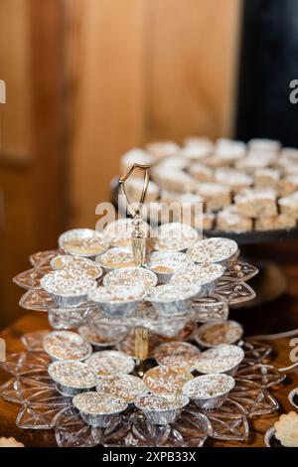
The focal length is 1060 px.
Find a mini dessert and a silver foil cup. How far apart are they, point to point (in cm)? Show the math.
Mini dessert: at (118, 298), depth ≈ 120.2 cm
Silver foil cup: at (117, 307), depth ≈ 119.8 cm
Difference in the image plane ≈ 1.0 cm
Depth difference = 120.2 − 119.8 = 0.4 cm
Straight-line distance = √(difference in the image plane² + depth difference²) = √(1.0² + 0.4²) = 1.1 cm
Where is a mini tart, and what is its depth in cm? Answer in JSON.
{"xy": [117, 293], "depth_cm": 120.9}
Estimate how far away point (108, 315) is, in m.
1.22
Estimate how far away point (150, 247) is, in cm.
135.4
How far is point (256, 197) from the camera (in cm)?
156.5
